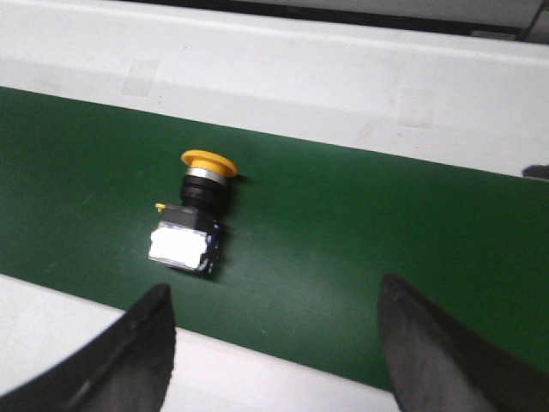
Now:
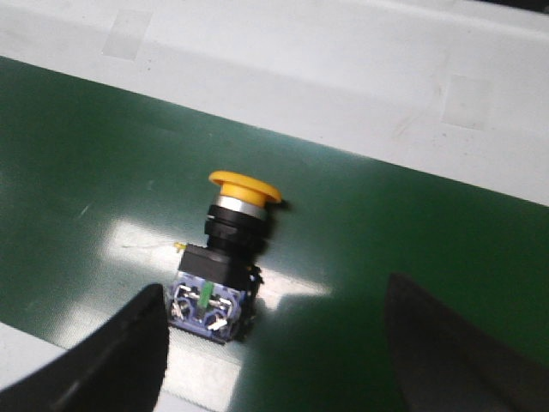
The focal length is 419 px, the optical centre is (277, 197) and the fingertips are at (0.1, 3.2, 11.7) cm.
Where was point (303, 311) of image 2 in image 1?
[257, 253]
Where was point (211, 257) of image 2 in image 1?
[184, 210]
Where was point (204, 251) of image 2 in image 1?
[179, 207]
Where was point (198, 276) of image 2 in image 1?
[174, 225]
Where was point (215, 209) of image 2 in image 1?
[187, 178]
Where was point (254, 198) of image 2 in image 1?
[215, 168]
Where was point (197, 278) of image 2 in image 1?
[174, 226]
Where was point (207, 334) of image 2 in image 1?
[180, 265]
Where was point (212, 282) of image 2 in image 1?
[185, 228]
